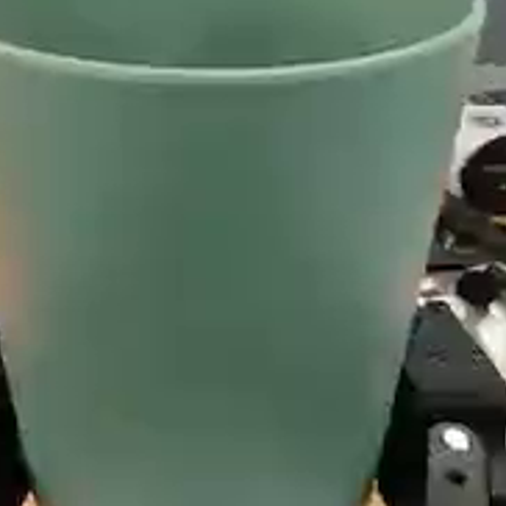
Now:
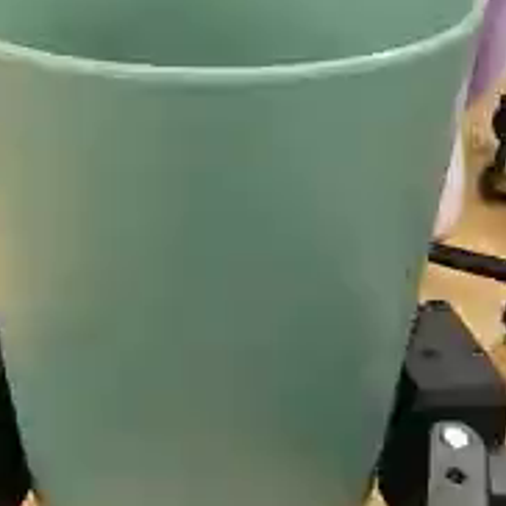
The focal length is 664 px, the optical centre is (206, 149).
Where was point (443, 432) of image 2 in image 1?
on the gripper
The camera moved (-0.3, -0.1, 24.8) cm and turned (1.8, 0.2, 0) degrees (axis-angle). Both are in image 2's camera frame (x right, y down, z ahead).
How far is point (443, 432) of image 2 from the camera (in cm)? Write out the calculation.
Match in image 1: it moves with the camera, so can't triangulate
Estimated depth ≈ 12.2 cm
